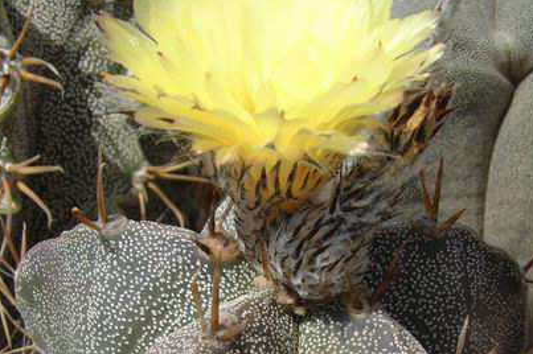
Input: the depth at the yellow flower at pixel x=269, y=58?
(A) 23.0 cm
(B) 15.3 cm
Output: (A) 23.0 cm
